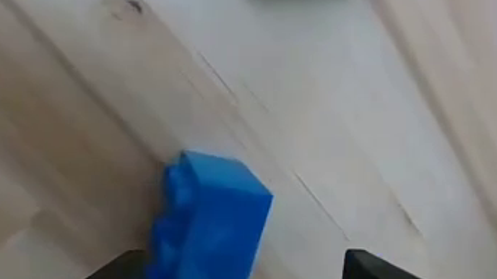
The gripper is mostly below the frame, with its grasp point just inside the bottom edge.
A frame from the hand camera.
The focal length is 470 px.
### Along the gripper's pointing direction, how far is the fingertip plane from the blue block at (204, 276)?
Roughly 11mm.

